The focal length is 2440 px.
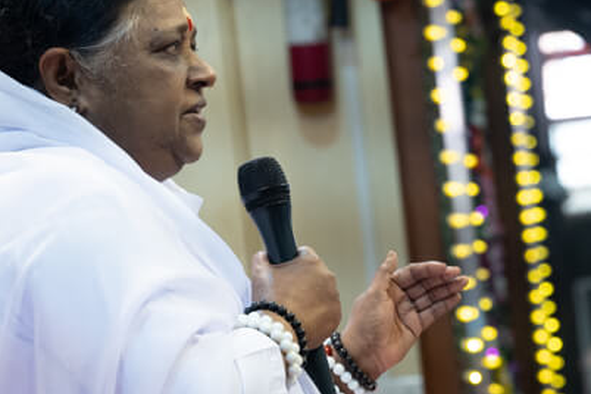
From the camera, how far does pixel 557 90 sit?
17208mm

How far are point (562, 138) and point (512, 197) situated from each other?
8867 mm

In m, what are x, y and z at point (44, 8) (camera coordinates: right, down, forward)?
(-0.28, -0.21, 2.70)

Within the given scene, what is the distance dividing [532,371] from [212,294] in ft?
24.6

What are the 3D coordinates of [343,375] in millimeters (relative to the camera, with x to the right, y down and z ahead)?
(59, 222, 3031)

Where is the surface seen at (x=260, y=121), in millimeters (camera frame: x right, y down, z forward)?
(-104, -229, 7351)

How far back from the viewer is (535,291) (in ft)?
31.7

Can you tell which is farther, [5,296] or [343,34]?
[343,34]

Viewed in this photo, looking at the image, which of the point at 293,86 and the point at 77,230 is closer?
the point at 77,230

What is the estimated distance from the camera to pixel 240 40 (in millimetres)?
7396

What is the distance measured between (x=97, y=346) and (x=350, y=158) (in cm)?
516

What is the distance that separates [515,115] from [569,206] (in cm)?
932

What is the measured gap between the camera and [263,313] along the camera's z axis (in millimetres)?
2433

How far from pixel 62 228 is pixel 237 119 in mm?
4981

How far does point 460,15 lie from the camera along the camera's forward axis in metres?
6.97

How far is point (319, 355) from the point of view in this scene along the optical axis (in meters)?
2.74

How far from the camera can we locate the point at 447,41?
665cm

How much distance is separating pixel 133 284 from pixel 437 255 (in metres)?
4.38

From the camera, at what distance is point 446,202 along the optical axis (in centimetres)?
650

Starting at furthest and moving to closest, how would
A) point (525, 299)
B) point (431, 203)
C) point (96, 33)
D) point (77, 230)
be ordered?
1. point (525, 299)
2. point (431, 203)
3. point (96, 33)
4. point (77, 230)

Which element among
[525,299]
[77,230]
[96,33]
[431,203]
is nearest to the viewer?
[77,230]

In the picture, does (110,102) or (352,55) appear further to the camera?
(352,55)

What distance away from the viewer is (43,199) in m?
2.35
